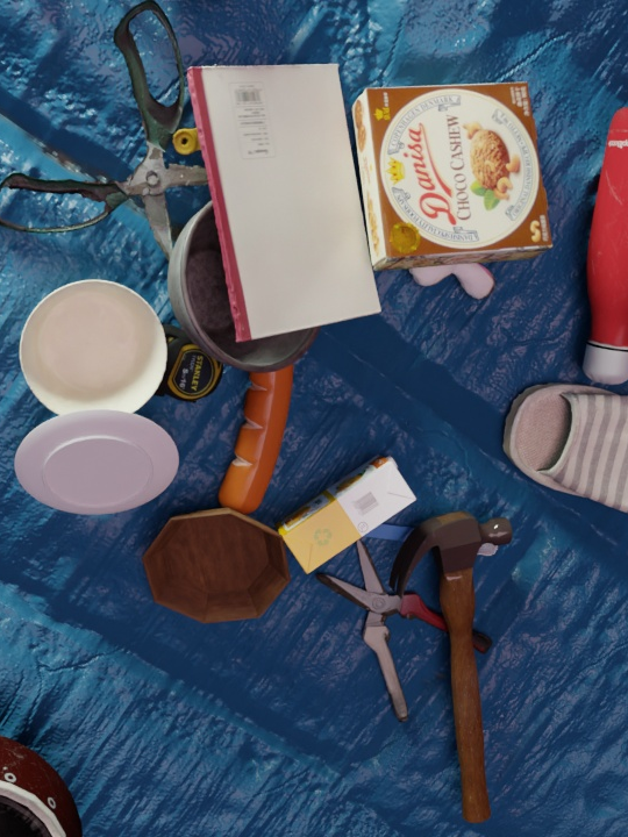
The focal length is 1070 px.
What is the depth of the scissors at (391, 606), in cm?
102.1
